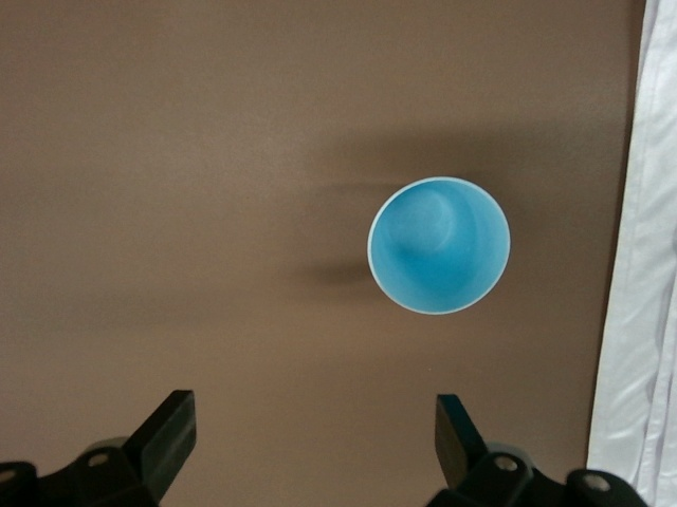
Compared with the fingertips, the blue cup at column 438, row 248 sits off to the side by 8.2 cm to the right.
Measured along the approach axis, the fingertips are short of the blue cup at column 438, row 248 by 14.8 cm.
